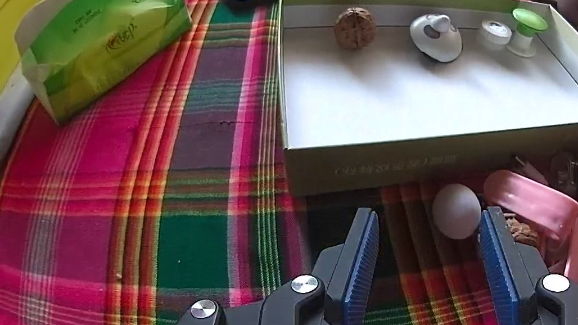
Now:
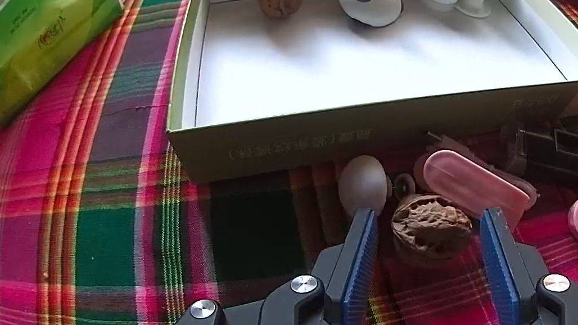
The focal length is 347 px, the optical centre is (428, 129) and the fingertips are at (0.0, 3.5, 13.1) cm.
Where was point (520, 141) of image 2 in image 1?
[570, 172]
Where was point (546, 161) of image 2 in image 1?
out of view
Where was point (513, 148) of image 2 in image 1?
[564, 177]
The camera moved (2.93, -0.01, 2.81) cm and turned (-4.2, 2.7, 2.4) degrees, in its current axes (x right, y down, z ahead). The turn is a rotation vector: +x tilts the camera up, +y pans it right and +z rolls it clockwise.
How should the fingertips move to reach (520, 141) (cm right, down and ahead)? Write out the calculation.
Same point in image 1: (570, 172)
Lens distortion: too large to triangulate
Depth ≈ 15.9 cm
Right of the camera = (x - centre x) * depth / focal length = (520 - 428) * 15.9 / 347 = 4.2 cm
Down from the camera = (y - centre y) * depth / focal length = (141 - 129) * 15.9 / 347 = 0.5 cm
Offset = (right, down, depth) - fingertips = (4.2, 0.5, 15.9) - (0.0, 3.5, 13.1) = (4.2, -3.0, 2.8) cm
Is that point where the fingertips would close? no
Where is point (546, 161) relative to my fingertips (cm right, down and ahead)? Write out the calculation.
Same point in image 1: out of view, so can't triangulate
Depth ≈ 15.8 cm
Right of the camera ≈ 5.6 cm
Down from the camera ≈ 1.5 cm
Offset = (right, down, depth) - fingertips = (5.6, 1.5, 15.8) - (0.0, 3.5, 13.1) = (5.6, -2.0, 2.7) cm
Is that point where the fingertips would close? no
